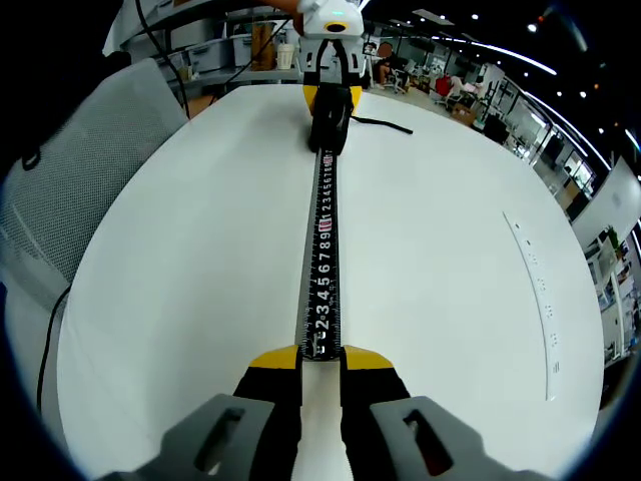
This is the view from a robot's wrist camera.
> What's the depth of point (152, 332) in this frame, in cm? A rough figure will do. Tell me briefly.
In camera coordinates, point (152, 332) has a depth of 11cm.
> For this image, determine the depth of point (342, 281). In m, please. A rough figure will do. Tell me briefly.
Measured from the camera, point (342, 281) is 0.16m away.
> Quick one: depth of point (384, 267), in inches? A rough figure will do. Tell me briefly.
Point (384, 267) appears at a camera distance of 7in.
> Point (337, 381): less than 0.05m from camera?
no
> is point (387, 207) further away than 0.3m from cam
no
